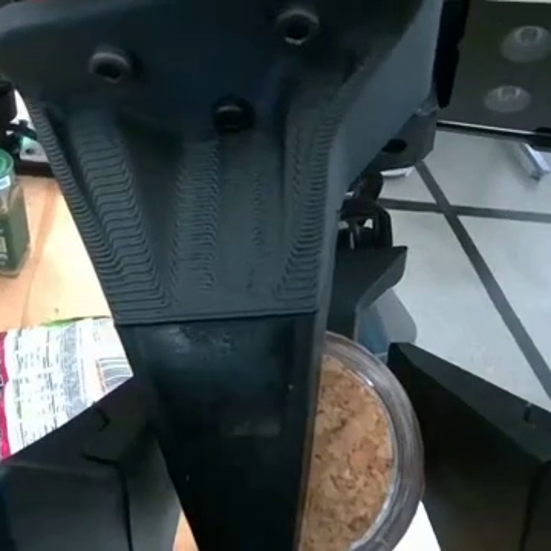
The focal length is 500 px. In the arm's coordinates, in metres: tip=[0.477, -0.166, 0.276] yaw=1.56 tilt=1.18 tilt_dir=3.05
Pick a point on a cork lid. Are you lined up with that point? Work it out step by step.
Cork lid: at (363, 444)
Where the gripper would land if lowered vertically: (290, 363)
Offset right in the image ≈ 0.006 m
Offset up in the image ≈ -0.026 m
Image right, in the arm's axes = (cos(yaw), sin(yaw)) = (cos(1.56), sin(1.56)) = (0.011, 1.000)
Image up, in the arm's axes = (-sin(yaw), cos(yaw)) = (-1.000, 0.011)
Move = offset right × image right + offset up × image up = 0.006 × (0.011, 1.000) + (-0.026) × (-1.000, 0.011) = (0.026, 0.006) m
Target = tip + move = (0.477, -0.166) + (0.026, 0.006) = (0.503, -0.160) m
Length of the move = √(0.026² + 0.006²) = 0.027 m
Lined up (within 0.02 m)? 0.027 ≥ 0.02, so no
